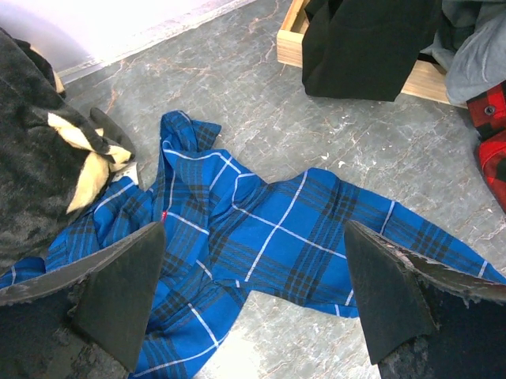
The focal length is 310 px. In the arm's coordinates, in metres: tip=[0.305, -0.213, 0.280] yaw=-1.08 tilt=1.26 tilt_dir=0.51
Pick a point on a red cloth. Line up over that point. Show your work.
Red cloth: at (487, 106)
Spot straight below the gripper: (272, 280)
Error right in the picture: about 0.289 m
Error up in the picture: about 0.208 m
Picture right, in the arm's axes = (cos(yaw), sin(yaw)) = (cos(-1.08), sin(-1.08)) = (0.471, -0.882)
Picture up, in the arm's axes = (-sin(yaw), cos(yaw)) = (0.882, 0.471)
Move = error right * picture right + error up * picture up = 0.289 * (0.471, -0.882) + 0.208 * (0.882, 0.471) = (0.320, -0.157) m
Target = tip + move = (0.305, -0.213) + (0.320, -0.157) = (0.625, -0.370) m
Length of the move = sqrt(0.320^2 + (-0.157)^2) = 0.356 m
Lined up to begin with (within 0.02 m)? 0.356 >= 0.02, so no
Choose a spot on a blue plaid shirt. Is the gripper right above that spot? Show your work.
Blue plaid shirt: at (243, 233)
Spot straight below the gripper: (272, 280)
Error right in the picture: about -0.035 m
Error up in the picture: about 0.057 m
Picture right, in the arm's axes = (cos(yaw), sin(yaw)) = (cos(-1.08), sin(-1.08)) = (0.471, -0.882)
Picture up, in the arm's axes = (-sin(yaw), cos(yaw)) = (0.882, 0.471)
Move = error right * picture right + error up * picture up = -0.035 * (0.471, -0.882) + 0.057 * (0.882, 0.471) = (0.034, 0.058) m
Target = tip + move = (0.305, -0.213) + (0.034, 0.058) = (0.339, -0.155) m
Length of the move = sqrt(0.034^2 + 0.058^2) = 0.067 m
Lined up (within 0.02 m)? 0.067 >= 0.02, so no
